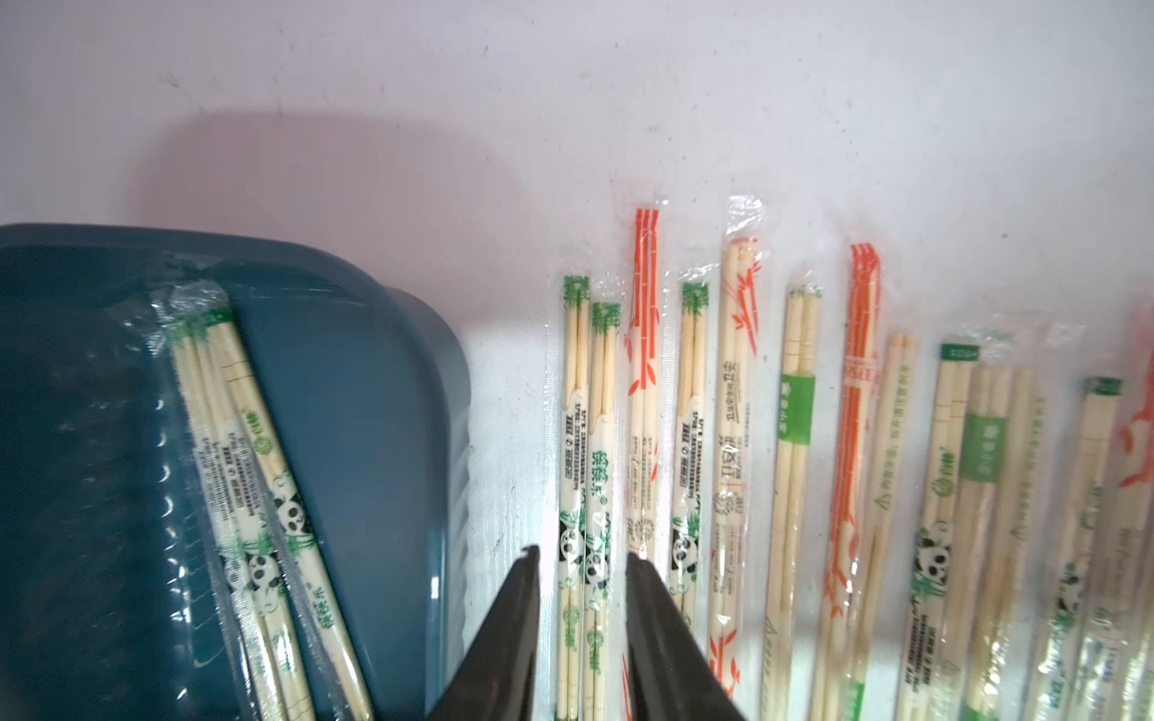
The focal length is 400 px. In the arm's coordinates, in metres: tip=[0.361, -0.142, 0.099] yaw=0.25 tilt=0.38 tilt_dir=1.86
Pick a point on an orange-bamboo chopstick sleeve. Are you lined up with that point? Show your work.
Orange-bamboo chopstick sleeve: at (731, 461)
Going straight down, the gripper lands at: (580, 461)
Error right in the picture ≈ 0.064 m
Error up in the picture ≈ 0.000 m
Picture right, in the arm's axes = (cos(yaw), sin(yaw)) = (cos(0.25), sin(0.25)) = (0.969, 0.247)
Picture up, in the arm's axes = (-sin(yaw), cos(yaw)) = (-0.247, 0.969)
Move = error right × picture right + error up × picture up = 0.064 × (0.969, 0.247) + 0.000 × (-0.247, 0.969) = (0.062, 0.016) m
New position = tip + move = (0.361, -0.142) + (0.062, 0.016) = (0.423, -0.126) m
Distance to move = √(0.062² + 0.016²) = 0.064 m
Lined up (within 0.02 m)? 0.064 ≥ 0.02, so no
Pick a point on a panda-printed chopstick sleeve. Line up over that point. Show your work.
Panda-printed chopstick sleeve: at (601, 474)
Going straight down, the gripper lands at: (580, 461)
Error right in the picture ≈ 0.009 m
Error up in the picture ≈ -0.006 m
Picture right, in the arm's axes = (cos(yaw), sin(yaw)) = (cos(0.25), sin(0.25)) = (0.969, 0.247)
Picture up, in the arm's axes = (-sin(yaw), cos(yaw)) = (-0.247, 0.969)
Move = error right × picture right + error up × picture up = 0.009 × (0.969, 0.247) + (-0.006) × (-0.247, 0.969) = (0.010, -0.004) m
New position = tip + move = (0.361, -0.142) + (0.010, -0.004) = (0.371, -0.146) m
Distance to move = √(0.010² + (-0.004)²) = 0.011 m
Lined up before moving (within 0.02 m)? 0.011 < 0.02, so yes
